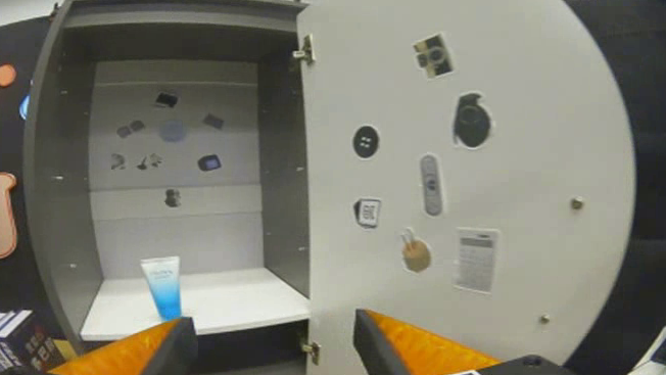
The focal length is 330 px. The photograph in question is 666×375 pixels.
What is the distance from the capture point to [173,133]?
66.0 centimetres

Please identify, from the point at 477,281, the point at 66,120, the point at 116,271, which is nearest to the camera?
the point at 477,281

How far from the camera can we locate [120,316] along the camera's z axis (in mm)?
432

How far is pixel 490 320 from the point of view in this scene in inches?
9.93

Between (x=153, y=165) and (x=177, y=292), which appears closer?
(x=177, y=292)

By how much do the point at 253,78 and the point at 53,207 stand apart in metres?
0.568

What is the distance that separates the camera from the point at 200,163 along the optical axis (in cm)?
69.0

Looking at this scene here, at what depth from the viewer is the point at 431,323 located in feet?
1.016

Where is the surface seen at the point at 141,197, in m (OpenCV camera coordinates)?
(-0.398, 0.020, 0.619)

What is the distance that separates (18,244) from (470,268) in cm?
88.3

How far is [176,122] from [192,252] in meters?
0.336

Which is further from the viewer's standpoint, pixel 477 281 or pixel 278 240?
pixel 278 240

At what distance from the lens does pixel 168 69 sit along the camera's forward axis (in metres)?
0.654

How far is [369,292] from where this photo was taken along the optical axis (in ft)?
1.294

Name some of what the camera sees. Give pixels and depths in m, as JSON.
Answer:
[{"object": "tube", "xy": [162, 287], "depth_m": 0.400}, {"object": "shelf", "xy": [233, 301], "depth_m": 0.557}, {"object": "cabinet", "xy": [59, 163], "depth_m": 0.386}]

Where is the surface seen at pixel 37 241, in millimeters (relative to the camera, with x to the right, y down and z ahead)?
(-366, 73, 294)

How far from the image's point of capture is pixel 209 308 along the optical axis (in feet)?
1.709

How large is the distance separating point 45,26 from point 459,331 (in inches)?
45.83
